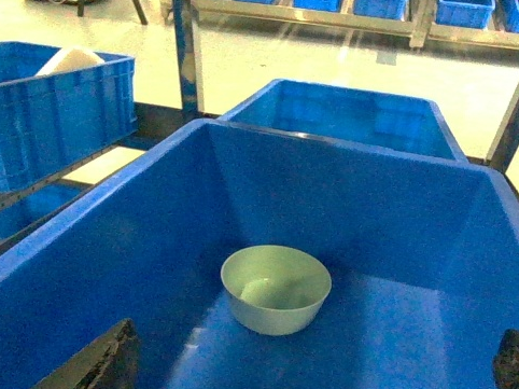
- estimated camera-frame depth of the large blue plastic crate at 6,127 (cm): 63.4
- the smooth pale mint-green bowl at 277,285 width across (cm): 11.6
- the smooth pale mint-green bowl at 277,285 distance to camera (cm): 53.0
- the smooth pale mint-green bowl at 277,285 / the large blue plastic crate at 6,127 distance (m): 0.472
